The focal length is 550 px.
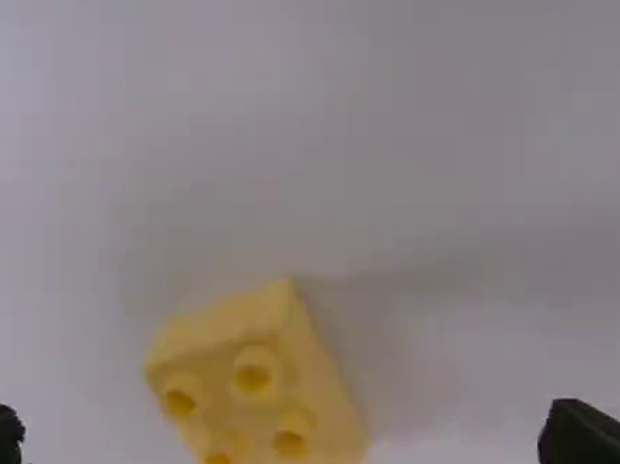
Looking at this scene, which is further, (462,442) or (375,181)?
(462,442)

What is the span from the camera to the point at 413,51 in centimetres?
9.8

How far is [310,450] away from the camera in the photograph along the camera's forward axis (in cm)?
10.9

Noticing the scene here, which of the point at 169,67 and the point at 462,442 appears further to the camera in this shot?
the point at 462,442

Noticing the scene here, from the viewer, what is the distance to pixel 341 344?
0.123 m

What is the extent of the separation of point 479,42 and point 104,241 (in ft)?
0.279

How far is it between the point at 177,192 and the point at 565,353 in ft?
0.291

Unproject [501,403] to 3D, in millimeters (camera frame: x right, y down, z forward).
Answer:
(43, 39, 126)

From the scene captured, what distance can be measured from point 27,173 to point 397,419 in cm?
10.0

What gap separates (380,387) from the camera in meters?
0.127

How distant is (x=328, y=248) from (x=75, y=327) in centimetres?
6.5

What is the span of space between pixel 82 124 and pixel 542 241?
0.094 m

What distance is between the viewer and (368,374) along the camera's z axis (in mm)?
126

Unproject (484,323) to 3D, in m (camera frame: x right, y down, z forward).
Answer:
(0.037, 0.019, 0.118)

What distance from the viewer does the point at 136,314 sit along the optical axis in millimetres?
125

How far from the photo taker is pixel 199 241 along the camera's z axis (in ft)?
0.382

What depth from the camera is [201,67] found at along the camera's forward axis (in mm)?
102

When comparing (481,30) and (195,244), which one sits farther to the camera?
(195,244)

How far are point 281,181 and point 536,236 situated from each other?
0.167ft

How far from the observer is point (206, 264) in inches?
4.66

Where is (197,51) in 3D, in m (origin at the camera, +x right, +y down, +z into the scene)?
(-0.021, -0.034, 0.101)
